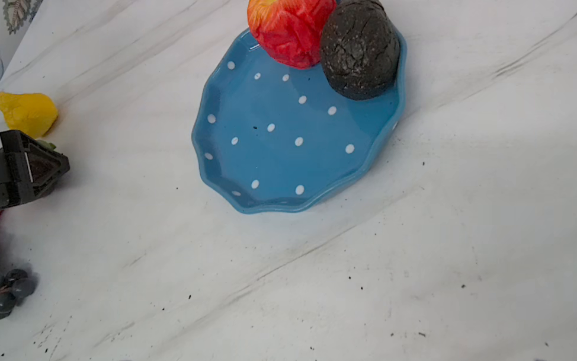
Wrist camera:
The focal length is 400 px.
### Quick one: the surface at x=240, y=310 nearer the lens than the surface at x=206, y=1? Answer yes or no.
Yes.

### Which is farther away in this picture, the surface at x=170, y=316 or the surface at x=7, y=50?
surface at x=7, y=50

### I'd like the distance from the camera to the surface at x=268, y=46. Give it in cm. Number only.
32.0

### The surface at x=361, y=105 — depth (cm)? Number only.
30.3

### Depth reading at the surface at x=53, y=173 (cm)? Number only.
44.0

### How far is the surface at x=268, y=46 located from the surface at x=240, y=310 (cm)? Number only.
19.2

